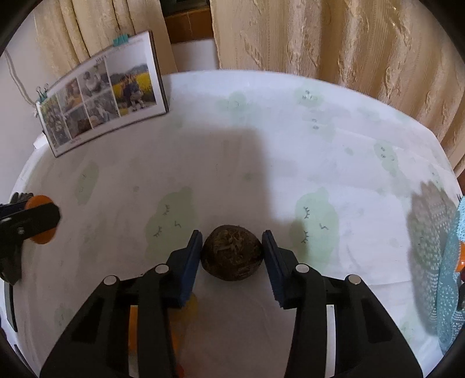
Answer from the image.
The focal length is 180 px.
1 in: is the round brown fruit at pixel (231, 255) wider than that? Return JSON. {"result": true}
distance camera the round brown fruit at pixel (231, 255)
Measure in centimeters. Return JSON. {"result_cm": 10.6}
